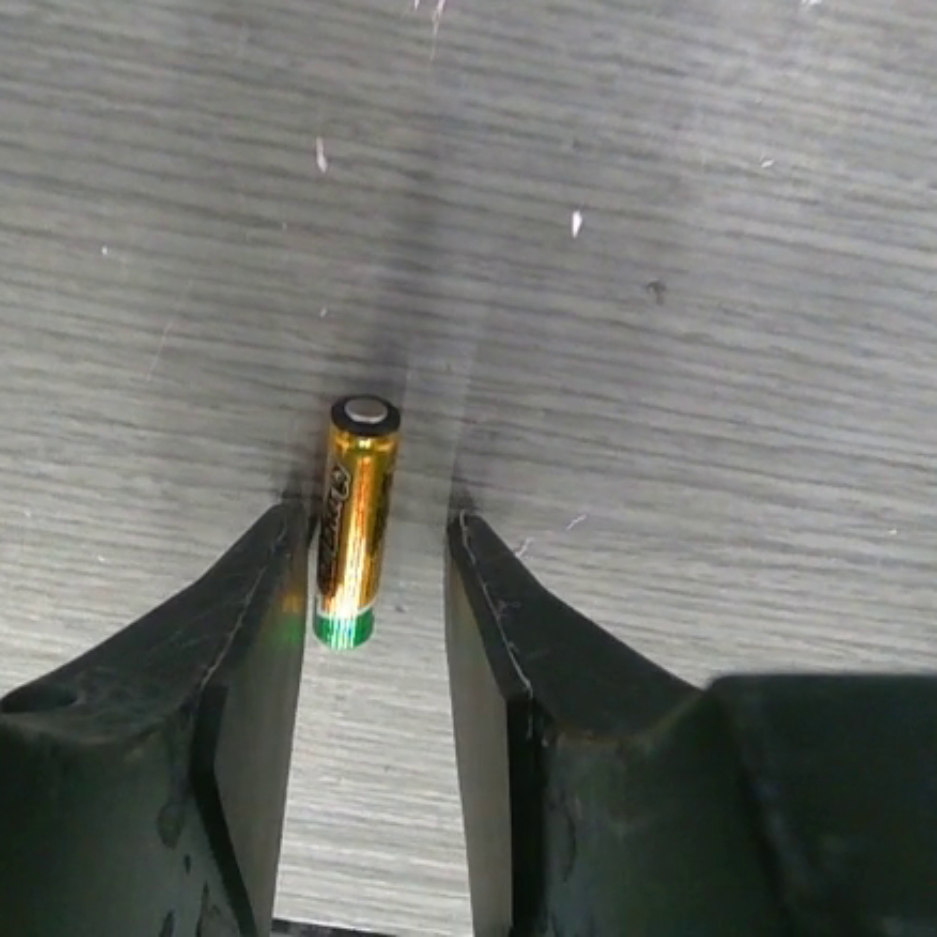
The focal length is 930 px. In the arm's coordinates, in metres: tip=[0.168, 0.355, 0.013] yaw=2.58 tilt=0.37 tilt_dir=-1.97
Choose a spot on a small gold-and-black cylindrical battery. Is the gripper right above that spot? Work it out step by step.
Small gold-and-black cylindrical battery: at (364, 418)
Where the gripper would land: (373, 531)
Gap right in the picture ≈ 0.000 m
Gap up in the picture ≈ 0.023 m
Picture right, in the arm's axes = (cos(yaw), sin(yaw)) = (cos(2.58), sin(2.58)) = (-0.846, 0.533)
Picture up, in the arm's axes = (-sin(yaw), cos(yaw)) = (-0.533, -0.846)
Move = gap right × picture right + gap up × picture up = 0.000 × (-0.846, 0.533) + 0.023 × (-0.533, -0.846) = (-0.012, -0.019) m
New position = tip + move = (0.168, 0.355) + (-0.012, -0.019) = (0.156, 0.336) m
Length of the move = √((-0.012)² + (-0.019)²) = 0.022 m
Lined up (within 0.02 m)? 0.022 ≥ 0.02, so no
